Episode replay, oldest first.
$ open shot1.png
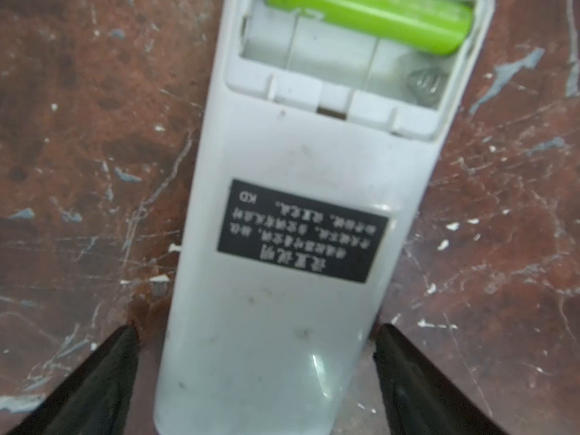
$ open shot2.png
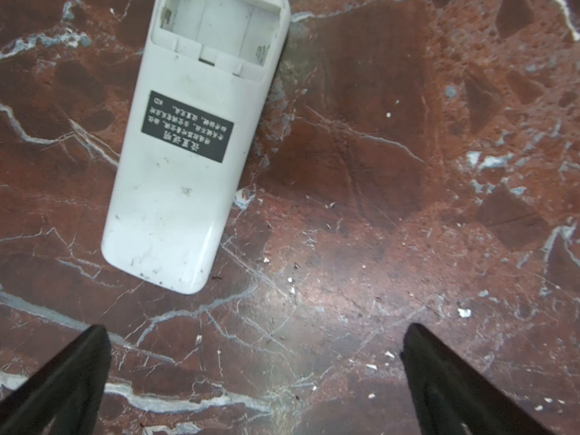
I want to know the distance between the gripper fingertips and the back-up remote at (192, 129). About 7.9 cm
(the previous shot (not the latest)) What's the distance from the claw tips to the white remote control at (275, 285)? About 3.4 cm
